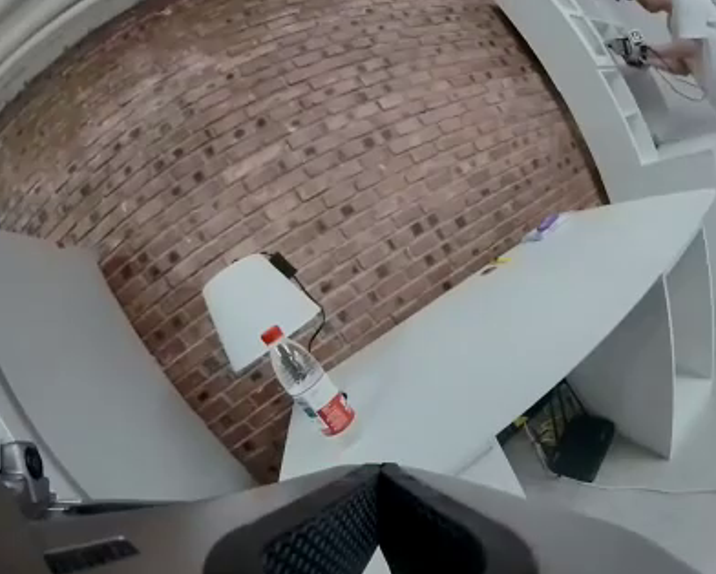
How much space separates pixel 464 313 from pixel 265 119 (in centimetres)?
87.1

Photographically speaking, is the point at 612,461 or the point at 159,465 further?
the point at 612,461

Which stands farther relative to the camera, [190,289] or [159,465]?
[190,289]

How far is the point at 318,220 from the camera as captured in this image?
2.900ft

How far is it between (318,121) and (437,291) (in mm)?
717

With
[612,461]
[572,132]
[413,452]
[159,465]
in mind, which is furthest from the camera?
[572,132]

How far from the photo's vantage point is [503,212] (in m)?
1.02

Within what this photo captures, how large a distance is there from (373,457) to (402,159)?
3.049ft

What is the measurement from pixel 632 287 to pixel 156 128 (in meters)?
1.31

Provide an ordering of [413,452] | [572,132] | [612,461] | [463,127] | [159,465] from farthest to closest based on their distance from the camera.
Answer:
[572,132] → [463,127] → [612,461] → [159,465] → [413,452]

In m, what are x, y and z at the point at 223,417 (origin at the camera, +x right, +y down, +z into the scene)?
(-0.449, 0.413, 0.797)

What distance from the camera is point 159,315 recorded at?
0.77 meters

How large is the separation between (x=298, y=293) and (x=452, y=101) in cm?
102.0

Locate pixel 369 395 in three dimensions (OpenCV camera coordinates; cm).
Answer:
(2.2, 22.0, 52.8)

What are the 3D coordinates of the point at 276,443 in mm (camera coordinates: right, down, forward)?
(-285, 518, 825)

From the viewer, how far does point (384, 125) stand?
935mm

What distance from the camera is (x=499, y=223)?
1.02 metres

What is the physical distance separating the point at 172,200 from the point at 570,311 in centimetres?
106.8

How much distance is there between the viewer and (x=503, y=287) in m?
0.64

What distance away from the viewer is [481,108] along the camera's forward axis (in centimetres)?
102.2

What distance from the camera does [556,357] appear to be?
30.8 cm

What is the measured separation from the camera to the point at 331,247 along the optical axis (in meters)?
0.89

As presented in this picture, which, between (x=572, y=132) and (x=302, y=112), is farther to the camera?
(x=572, y=132)
